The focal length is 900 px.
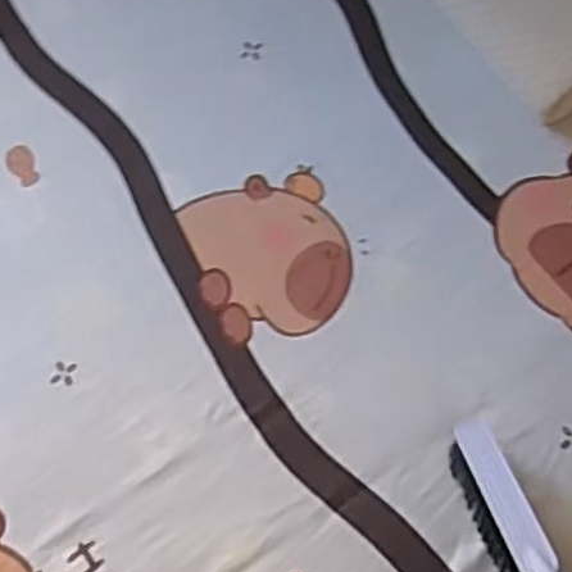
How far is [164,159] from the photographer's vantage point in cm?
107.5

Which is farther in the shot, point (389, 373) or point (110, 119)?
point (110, 119)

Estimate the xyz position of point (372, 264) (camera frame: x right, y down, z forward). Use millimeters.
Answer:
(98, -26, 1023)

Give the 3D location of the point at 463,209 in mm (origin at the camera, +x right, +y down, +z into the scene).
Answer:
(204, -89, 1030)

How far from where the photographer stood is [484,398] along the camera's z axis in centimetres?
97.2

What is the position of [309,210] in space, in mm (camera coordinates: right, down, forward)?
(28, -89, 1045)

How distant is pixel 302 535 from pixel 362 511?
66 mm

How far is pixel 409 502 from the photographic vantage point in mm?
936

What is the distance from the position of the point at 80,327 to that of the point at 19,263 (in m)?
0.107

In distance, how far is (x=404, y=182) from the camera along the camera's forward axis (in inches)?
41.20

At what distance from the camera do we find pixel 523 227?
3.344ft

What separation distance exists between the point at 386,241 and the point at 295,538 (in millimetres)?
336

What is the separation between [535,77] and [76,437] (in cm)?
64.8

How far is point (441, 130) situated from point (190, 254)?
332 mm

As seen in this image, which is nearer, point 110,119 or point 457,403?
point 457,403

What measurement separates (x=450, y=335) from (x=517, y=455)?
142 millimetres

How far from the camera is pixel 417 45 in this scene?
1.081 metres

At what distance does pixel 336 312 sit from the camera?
39.82 inches

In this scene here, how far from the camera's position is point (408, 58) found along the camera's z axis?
1084 mm

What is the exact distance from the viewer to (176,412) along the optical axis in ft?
3.231
